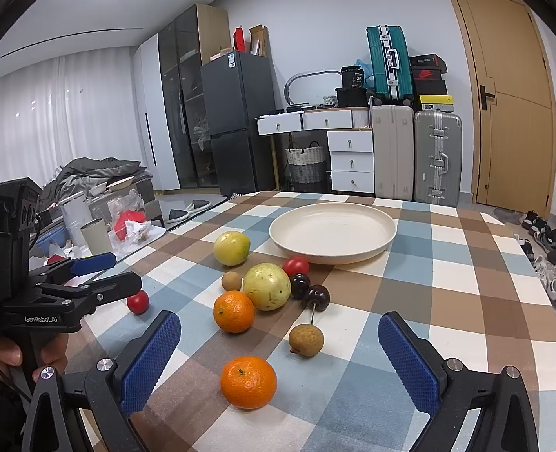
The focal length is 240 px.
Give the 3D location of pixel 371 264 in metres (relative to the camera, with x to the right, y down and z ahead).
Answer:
(0.136, 0.054, 0.327)

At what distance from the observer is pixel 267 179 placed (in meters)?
2.517

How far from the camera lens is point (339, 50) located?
189.2 cm

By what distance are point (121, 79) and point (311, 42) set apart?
3.148 metres

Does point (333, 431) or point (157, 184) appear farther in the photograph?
point (157, 184)

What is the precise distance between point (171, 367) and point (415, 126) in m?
1.900

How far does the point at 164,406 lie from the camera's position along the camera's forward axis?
0.497 ft

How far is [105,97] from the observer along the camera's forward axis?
2.745 meters

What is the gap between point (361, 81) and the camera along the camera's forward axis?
64.84 inches

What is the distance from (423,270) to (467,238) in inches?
6.52

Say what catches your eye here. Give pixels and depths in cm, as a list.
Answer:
- plate (333, 232): 42.8 cm

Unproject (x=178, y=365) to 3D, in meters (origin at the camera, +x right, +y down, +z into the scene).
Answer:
(-0.102, 0.138, 0.198)

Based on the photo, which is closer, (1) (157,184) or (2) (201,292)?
(2) (201,292)

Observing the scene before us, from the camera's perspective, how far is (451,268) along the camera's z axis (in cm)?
28.6

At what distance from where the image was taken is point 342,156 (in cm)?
191.3

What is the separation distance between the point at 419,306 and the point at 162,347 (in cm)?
26.5

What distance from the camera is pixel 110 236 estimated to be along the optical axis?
0.746 metres

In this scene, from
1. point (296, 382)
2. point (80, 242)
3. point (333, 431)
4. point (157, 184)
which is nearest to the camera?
point (333, 431)
